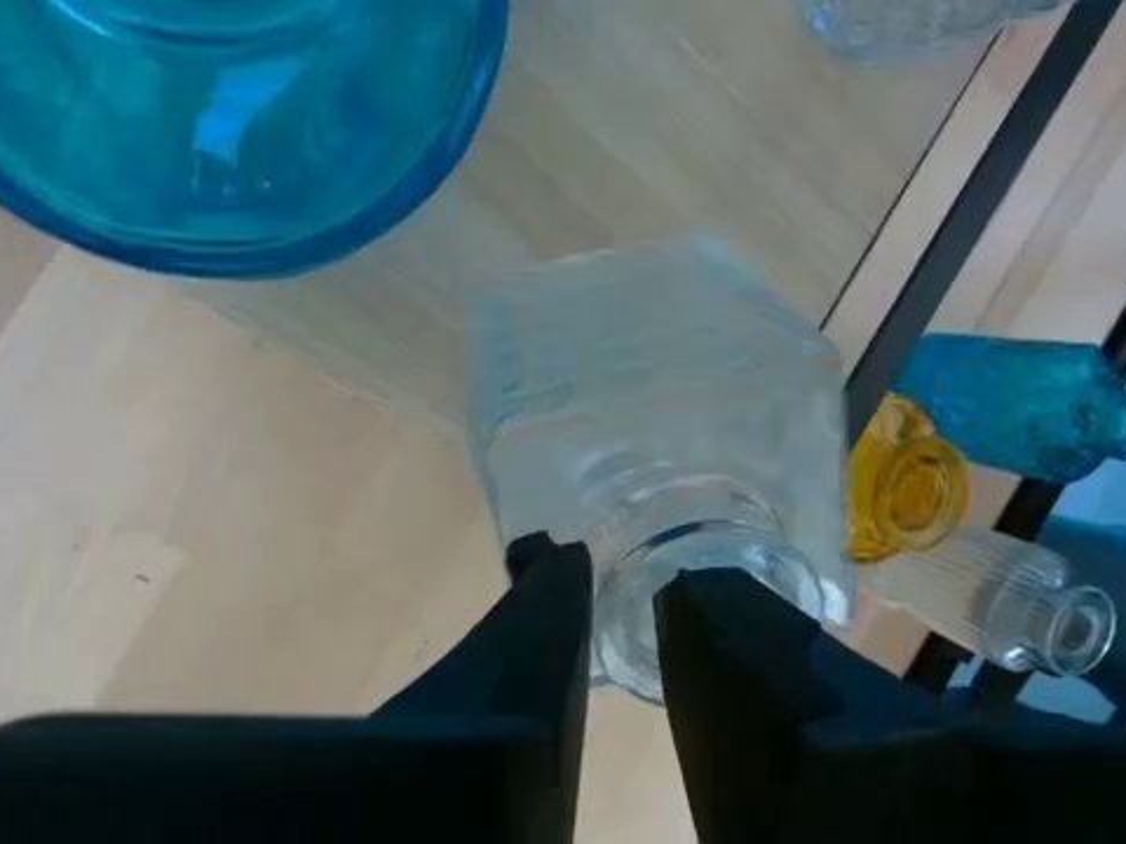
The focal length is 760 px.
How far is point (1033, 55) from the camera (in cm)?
18.5
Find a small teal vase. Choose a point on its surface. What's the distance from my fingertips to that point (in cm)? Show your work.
Where the fingertips would meet: at (616, 563), depth ≈ 11.0 cm
Small teal vase: at (1026, 402), depth ≈ 33.1 cm
Ahead = object depth - fingertip depth = 33.1 - 11.0 = 22.1 cm
Right of the fingertips ≈ 20.1 cm
Down from the fingertips ≈ -3.2 cm
Straight-line distance = √(ahead² + right² + down²) = √(22.1² + 20.1² + (-3.2)²) = 30.0 cm
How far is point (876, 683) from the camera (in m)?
0.063
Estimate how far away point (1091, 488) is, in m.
1.626
